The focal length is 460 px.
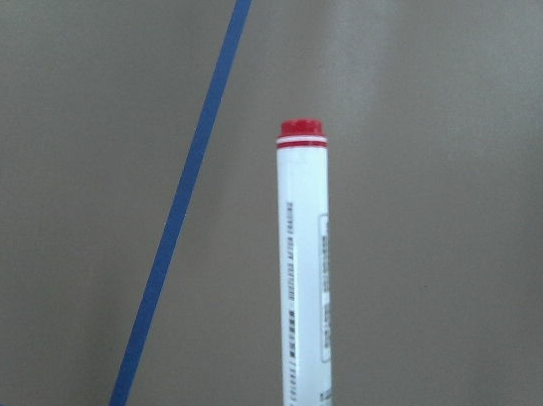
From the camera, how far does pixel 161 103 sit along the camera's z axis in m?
0.30

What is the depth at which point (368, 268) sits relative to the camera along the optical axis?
0.965 ft

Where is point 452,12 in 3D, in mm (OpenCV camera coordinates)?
(122, -129, 311)

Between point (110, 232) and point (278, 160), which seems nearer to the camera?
point (278, 160)

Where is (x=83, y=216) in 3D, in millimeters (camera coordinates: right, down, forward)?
(-120, 9, 294)

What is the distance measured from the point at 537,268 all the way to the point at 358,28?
0.642 ft

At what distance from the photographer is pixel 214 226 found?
295 millimetres

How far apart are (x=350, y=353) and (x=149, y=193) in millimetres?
163

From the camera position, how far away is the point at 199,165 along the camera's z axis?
299mm

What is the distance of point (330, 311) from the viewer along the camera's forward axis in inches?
11.49

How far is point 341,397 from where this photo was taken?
0.942ft

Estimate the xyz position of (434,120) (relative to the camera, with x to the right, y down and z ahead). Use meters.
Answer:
(0.107, -0.055, 0.304)

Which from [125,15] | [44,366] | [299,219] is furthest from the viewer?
[125,15]

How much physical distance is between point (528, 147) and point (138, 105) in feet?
0.85

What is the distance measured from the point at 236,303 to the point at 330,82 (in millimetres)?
156

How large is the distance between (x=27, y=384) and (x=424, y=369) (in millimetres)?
245

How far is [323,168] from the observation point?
0.399 ft

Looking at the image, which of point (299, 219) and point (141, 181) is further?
point (141, 181)

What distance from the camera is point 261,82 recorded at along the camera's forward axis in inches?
11.97

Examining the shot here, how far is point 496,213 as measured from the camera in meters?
0.30

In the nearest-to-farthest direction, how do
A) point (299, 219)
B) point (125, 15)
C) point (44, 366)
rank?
point (299, 219) → point (44, 366) → point (125, 15)

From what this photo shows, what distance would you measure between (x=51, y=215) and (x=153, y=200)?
65 mm

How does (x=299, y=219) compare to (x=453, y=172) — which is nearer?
(x=299, y=219)
